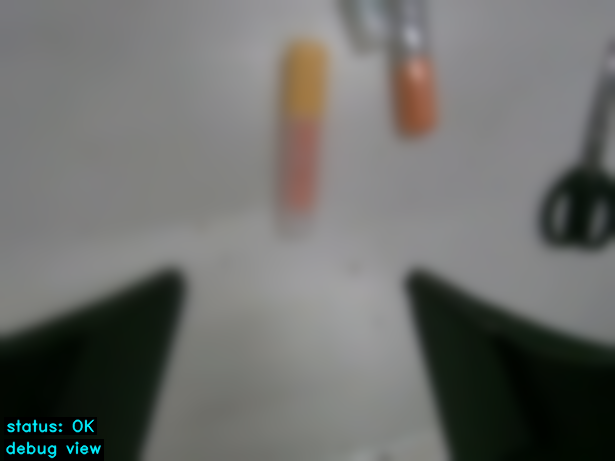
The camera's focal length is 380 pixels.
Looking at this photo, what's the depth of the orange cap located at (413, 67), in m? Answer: 0.23
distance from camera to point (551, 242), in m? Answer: 0.29
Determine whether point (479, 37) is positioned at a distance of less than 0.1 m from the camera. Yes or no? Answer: no
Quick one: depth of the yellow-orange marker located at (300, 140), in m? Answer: 0.23
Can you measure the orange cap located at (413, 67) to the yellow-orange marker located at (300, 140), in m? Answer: 0.09
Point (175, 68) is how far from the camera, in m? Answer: 0.22
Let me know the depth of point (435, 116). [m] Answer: 0.24
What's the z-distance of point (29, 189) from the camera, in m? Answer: 0.22
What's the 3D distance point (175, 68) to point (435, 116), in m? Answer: 0.16
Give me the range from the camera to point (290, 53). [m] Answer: 0.22
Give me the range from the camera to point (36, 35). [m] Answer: 0.21
